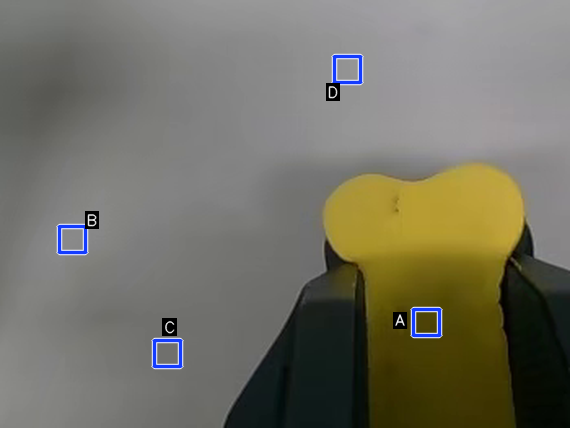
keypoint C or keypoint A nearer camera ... keypoint A
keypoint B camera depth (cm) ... 12.4
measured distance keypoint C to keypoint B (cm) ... 2.9
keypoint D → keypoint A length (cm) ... 6.1
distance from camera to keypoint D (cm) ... 13.0
